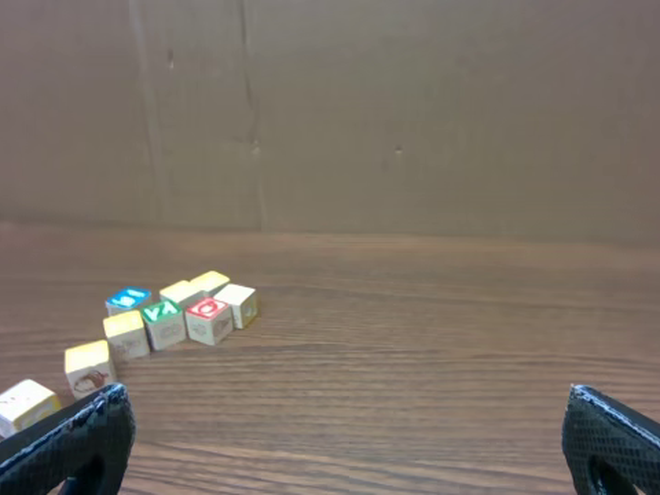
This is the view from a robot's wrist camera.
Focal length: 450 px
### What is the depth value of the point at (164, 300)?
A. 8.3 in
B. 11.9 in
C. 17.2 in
C

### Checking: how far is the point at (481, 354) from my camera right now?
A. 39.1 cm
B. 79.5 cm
A

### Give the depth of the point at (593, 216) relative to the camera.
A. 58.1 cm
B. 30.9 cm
A

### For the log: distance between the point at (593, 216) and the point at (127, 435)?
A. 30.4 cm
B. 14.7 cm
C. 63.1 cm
C

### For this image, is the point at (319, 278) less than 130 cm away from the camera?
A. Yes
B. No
A

